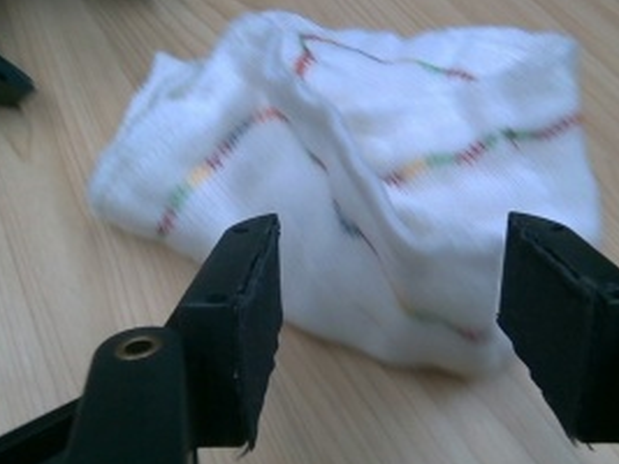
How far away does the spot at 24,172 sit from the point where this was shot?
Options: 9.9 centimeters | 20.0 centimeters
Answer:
20.0 centimeters
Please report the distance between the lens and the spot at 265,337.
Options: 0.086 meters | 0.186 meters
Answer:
0.086 meters
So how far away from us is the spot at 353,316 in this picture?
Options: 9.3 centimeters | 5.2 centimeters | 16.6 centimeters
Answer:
16.6 centimeters
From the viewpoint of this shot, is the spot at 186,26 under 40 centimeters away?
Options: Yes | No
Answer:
Yes
